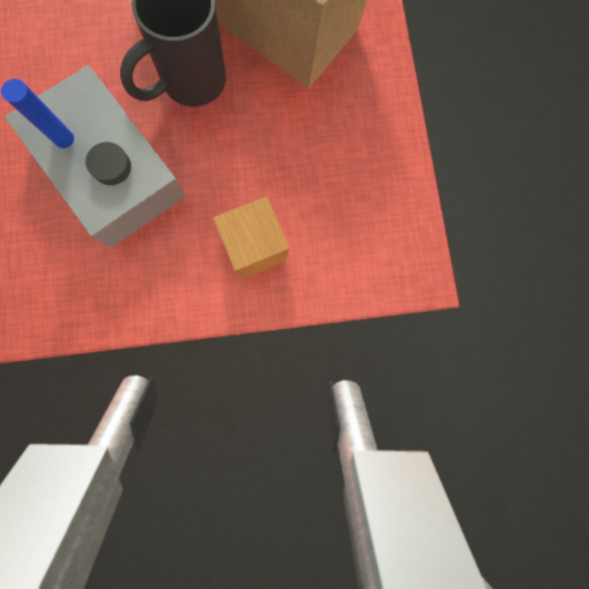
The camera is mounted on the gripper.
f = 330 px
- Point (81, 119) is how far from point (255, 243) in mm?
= 191
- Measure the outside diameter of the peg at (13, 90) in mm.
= 18
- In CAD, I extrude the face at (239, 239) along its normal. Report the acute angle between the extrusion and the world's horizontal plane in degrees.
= 90
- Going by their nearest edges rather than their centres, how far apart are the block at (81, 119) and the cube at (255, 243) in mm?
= 52
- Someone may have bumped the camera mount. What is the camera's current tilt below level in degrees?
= 81
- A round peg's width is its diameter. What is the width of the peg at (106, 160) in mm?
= 34
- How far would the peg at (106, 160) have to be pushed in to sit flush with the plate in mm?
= 10
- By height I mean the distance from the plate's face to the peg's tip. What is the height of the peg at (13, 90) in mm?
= 57
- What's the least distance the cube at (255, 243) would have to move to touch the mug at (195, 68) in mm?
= 132
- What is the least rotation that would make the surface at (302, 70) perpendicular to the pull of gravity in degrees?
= 90
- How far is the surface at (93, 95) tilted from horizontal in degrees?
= 0
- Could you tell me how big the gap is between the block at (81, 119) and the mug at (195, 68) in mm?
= 12
